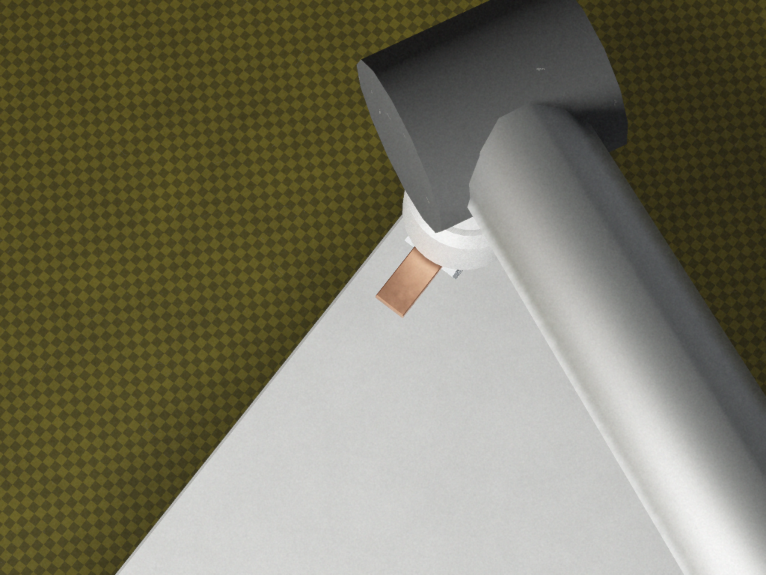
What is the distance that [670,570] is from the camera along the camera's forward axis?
1.29 meters

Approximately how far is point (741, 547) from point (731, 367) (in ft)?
0.21

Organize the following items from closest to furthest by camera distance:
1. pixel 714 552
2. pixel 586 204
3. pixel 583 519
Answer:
pixel 714 552
pixel 586 204
pixel 583 519

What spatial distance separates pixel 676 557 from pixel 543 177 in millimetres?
141

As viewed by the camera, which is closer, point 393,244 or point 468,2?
point 393,244

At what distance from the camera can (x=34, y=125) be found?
218.0 cm

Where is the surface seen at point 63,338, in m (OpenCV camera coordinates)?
(-0.344, 0.055, 2.127)

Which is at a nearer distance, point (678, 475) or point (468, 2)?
point (678, 475)

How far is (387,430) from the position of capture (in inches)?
51.63

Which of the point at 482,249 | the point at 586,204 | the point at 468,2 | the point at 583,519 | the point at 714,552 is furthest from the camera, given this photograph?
the point at 468,2

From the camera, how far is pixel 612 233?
2.242ft

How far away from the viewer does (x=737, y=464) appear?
25.18 inches

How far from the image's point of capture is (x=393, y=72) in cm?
71.5

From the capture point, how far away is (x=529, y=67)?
0.71 metres

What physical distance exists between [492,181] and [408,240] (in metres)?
0.22

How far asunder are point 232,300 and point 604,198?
146.7 cm

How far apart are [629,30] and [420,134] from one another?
1551 millimetres

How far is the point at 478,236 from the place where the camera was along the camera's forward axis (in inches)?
33.89

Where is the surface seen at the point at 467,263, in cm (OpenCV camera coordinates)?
(3.8, -1.1, 89.2)

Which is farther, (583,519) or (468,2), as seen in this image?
(468,2)

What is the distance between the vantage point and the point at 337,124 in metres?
2.19

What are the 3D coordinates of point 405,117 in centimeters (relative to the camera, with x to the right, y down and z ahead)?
(0.8, -6.1, 70.6)

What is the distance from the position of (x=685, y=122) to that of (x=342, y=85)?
38.3 centimetres
